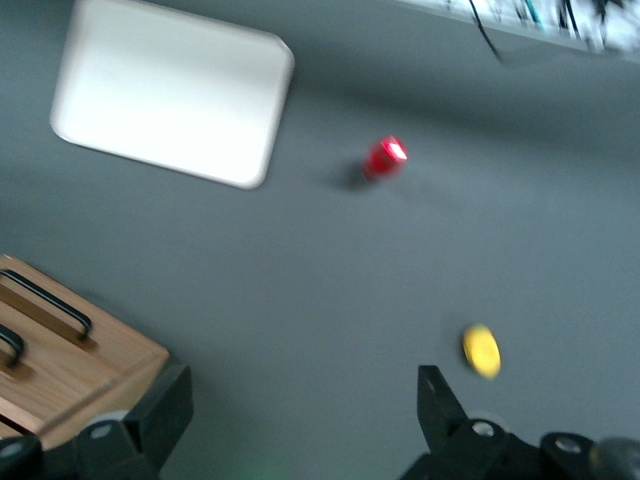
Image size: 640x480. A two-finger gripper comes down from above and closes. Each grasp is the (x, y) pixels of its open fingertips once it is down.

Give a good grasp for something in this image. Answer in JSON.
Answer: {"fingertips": [[379, 132], [404, 176]]}

